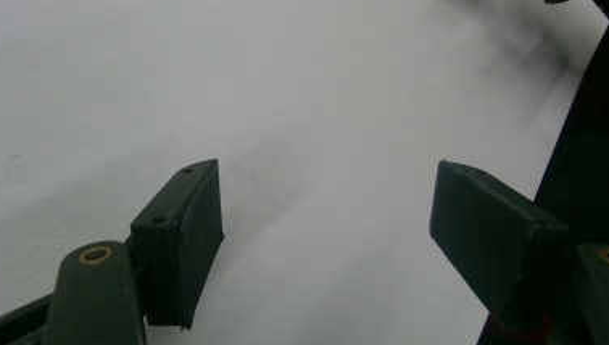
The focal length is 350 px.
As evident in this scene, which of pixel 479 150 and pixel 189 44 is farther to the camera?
pixel 479 150

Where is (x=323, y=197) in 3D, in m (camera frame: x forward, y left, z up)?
(0.162, -0.008, -0.012)

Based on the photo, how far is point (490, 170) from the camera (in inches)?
8.97

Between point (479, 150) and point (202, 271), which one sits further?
point (479, 150)

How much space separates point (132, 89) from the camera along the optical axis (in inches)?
5.48

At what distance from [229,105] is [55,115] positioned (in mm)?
67

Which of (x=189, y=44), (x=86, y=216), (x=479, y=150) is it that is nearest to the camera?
(x=86, y=216)

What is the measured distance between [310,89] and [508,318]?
0.137 m

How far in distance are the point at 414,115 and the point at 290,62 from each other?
83 millimetres

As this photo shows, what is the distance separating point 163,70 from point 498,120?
226 millimetres

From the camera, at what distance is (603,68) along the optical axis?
0.373 metres

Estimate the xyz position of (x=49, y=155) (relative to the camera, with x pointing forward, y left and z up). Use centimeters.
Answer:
(11.7, 8.8, 0.6)

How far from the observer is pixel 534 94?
29.5cm

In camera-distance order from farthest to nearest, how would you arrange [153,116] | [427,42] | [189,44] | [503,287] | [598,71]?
[598,71] > [427,42] > [189,44] > [153,116] > [503,287]

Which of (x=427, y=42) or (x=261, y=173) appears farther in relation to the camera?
(x=427, y=42)

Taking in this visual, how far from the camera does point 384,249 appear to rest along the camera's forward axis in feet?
0.546

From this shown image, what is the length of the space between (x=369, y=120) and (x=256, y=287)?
0.361 feet

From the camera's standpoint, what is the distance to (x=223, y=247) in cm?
13.2

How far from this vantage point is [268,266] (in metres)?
0.137

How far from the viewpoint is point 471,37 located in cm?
28.2

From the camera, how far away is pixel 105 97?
13.3 cm

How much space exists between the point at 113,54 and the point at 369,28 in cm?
15.3

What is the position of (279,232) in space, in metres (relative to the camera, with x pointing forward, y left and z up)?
(0.145, 0.011, -0.025)
